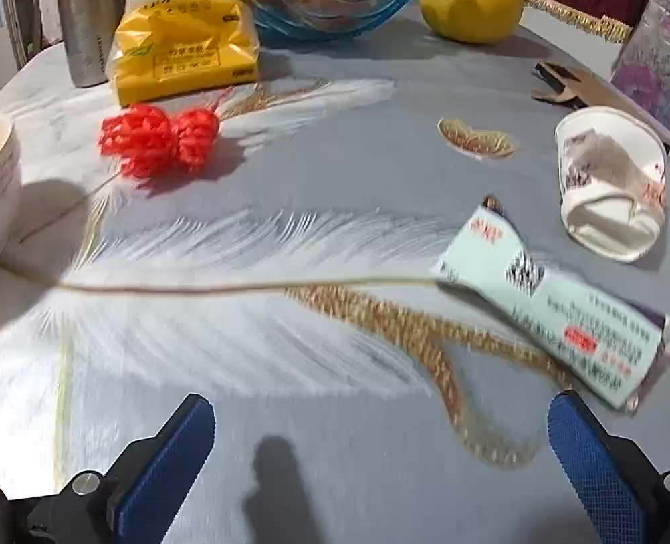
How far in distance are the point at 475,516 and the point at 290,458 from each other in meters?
0.07

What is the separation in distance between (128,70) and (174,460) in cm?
30.0

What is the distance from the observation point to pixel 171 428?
0.304 feet

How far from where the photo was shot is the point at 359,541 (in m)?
0.11

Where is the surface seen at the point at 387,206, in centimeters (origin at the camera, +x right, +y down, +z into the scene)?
(2.8, -3.5, 21.7)

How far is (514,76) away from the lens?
0.37m

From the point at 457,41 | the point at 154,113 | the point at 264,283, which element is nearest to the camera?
the point at 264,283

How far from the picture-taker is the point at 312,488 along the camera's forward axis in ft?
0.41

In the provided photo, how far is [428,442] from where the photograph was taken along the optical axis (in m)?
0.14

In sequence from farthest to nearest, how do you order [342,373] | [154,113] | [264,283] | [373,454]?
[154,113] > [264,283] > [342,373] > [373,454]

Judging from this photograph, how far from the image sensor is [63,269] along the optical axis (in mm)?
179

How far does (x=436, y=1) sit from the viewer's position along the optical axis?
15.31 inches

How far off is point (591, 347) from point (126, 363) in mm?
184

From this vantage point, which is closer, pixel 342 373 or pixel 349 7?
pixel 342 373

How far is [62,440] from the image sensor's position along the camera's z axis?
12.5 cm

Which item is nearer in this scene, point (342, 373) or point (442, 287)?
point (342, 373)

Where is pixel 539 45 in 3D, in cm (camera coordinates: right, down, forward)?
(28.7, -33.5, 48.1)

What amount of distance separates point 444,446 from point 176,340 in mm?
112

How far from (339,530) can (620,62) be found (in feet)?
2.51

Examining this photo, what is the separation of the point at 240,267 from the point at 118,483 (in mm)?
124

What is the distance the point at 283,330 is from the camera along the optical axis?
0.17m

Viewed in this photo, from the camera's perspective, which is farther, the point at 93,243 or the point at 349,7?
the point at 349,7

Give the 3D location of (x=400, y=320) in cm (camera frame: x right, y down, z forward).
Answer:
(2.7, 2.0, 17.0)
